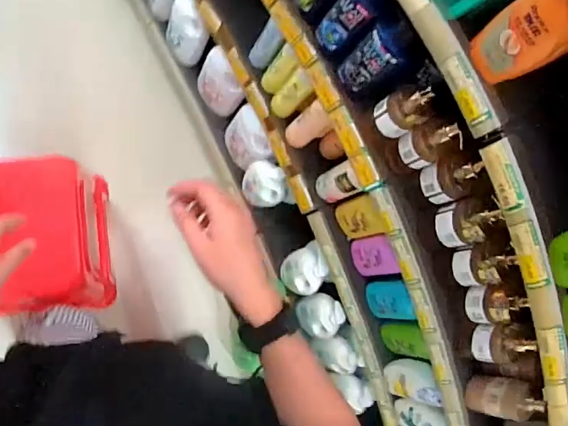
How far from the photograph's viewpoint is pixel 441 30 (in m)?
0.553

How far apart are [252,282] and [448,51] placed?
38.7cm

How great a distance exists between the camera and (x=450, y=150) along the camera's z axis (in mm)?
709

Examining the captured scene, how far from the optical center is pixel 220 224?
0.427m

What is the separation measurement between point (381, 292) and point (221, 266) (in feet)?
2.282

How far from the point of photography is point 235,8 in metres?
1.616

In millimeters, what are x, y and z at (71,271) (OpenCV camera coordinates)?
(-414, 118, 853)

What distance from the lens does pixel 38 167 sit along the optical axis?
83.9cm

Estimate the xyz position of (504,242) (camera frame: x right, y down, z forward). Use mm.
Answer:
(381, 47, 733)

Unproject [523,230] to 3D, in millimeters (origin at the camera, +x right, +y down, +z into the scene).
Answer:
(321, 21, 561)

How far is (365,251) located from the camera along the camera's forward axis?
1.035 m

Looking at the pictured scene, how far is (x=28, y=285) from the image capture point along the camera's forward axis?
32.86 inches

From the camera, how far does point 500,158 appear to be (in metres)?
0.556

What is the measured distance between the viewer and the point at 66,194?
0.853 meters
